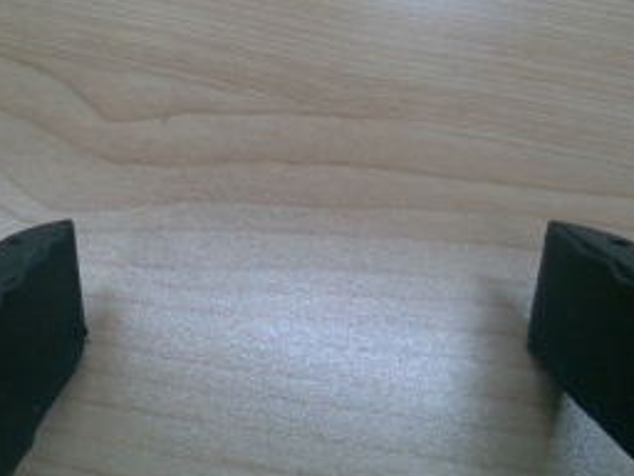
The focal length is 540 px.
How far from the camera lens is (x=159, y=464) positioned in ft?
0.31

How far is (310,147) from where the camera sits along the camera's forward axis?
0.407 ft

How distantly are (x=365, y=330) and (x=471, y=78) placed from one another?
0.07 meters

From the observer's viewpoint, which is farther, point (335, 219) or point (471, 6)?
point (471, 6)

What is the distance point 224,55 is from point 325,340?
0.07 metres

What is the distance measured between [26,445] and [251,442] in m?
0.04

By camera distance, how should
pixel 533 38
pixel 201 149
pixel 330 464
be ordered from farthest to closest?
pixel 533 38 > pixel 201 149 > pixel 330 464

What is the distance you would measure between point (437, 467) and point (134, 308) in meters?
0.06

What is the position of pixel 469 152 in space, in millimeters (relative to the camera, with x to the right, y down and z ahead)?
(35, -20, 127)

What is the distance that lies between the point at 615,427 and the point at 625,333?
14 mm

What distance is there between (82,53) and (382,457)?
0.378ft

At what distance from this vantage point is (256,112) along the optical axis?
0.13m

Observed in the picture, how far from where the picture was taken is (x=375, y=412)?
103 mm

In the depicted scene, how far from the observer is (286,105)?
12.8cm

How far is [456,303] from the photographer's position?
0.370 feet

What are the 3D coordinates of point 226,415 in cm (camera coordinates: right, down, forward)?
(-1.7, 3.3, 10.0)

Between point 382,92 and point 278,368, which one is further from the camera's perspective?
point 382,92

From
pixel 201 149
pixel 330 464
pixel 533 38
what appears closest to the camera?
pixel 330 464

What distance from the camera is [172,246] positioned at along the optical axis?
11.1 centimetres

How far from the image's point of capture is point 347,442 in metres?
0.10

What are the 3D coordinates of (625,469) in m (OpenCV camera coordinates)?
(0.055, 0.041, 0.104)

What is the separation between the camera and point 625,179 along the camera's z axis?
12.8 centimetres
